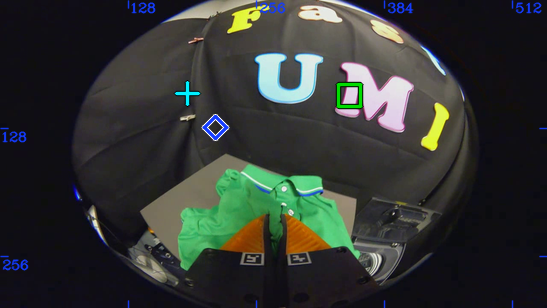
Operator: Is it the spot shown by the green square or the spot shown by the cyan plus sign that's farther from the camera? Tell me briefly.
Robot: The spot shown by the cyan plus sign.
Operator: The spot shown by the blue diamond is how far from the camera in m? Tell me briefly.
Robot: Close to 0.947 meters.
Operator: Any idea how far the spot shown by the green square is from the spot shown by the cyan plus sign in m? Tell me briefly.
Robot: 1.062 meters
